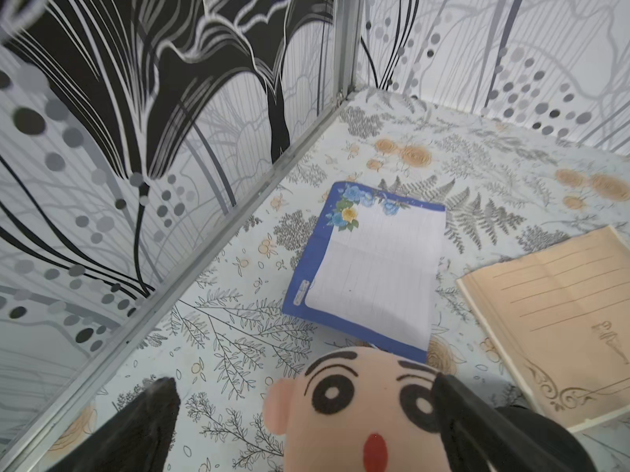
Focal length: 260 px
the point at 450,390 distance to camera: 7.8 cm
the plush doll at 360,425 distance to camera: 13.0 cm
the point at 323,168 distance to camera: 37.3 cm
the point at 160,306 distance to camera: 27.1 cm
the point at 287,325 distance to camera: 24.3 cm
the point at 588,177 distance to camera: 35.8 cm
